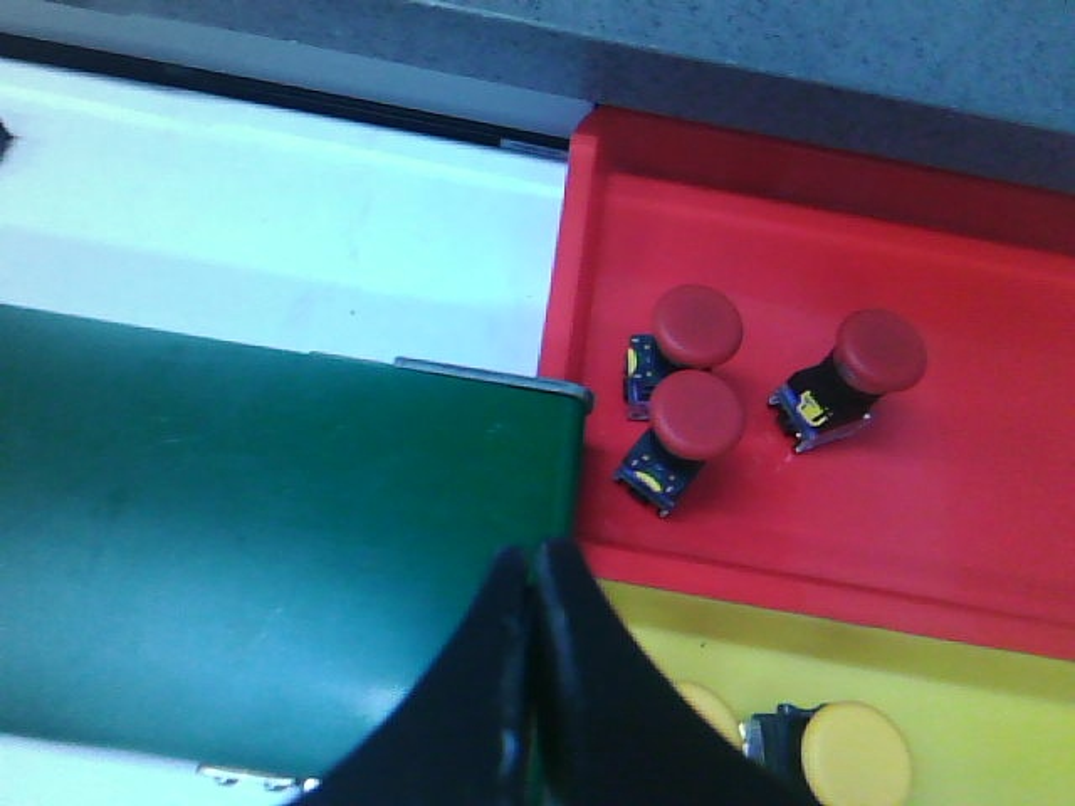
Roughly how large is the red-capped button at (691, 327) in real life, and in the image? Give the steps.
Physical size ≈ 3.6 cm
Opposite edges: (654, 327), (741, 327)
Size in the image = 741 − 654 = 87 px
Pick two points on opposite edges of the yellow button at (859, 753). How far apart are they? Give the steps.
Physical size ≈ 3.5 cm
Opposite edges: (802, 753), (909, 753)
Size in the image = 909 − 802 = 107 px
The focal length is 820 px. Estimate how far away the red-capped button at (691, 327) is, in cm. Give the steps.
Depth = focal length × physical size / size in the image = 820 × 3.6 / 87 = 33.9 cm
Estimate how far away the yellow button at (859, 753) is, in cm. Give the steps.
Depth = focal length × physical size / size in the image = 820 × 3.5 / 107 = 26.8 cm
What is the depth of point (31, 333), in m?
0.309
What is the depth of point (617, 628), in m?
0.089
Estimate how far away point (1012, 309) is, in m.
0.449
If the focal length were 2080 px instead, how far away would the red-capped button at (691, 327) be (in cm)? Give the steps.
Depth = focal length × physical size / size in the image = 2080 × 3.6 / 87 = 86.1 cm
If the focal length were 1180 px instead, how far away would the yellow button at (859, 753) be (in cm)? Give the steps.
Depth = focal length × physical size / size in the image = 1180 × 3.5 / 107 = 38.6 cm
